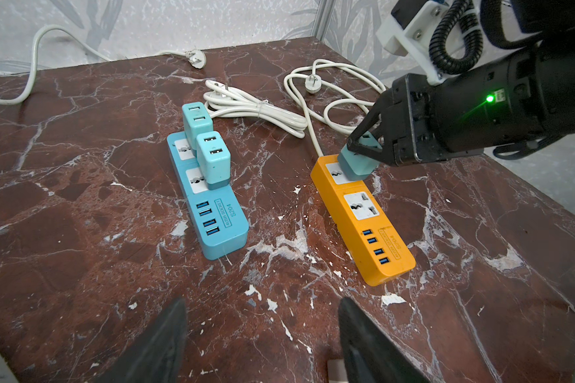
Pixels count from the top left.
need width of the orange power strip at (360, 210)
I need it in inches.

2.2

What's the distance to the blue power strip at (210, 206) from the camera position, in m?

0.238

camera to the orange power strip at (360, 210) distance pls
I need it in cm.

26.8

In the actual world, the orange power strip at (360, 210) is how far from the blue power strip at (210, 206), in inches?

6.9

